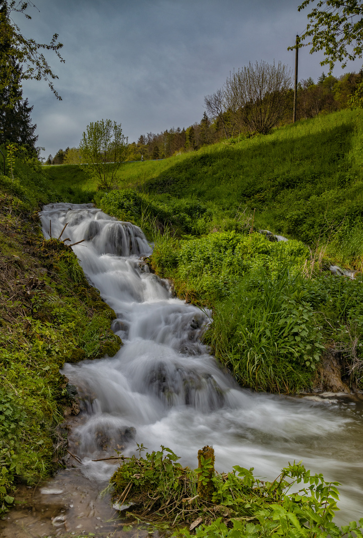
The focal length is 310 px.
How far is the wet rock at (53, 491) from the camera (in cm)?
246.5
